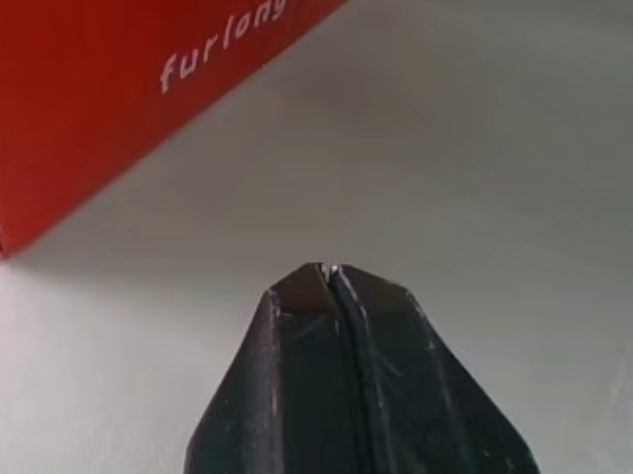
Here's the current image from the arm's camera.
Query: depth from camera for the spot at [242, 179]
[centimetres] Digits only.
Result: 17.8
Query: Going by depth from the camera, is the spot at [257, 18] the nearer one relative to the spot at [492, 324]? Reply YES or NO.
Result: NO.
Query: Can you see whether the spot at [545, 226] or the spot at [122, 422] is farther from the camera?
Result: spot at [545, 226]
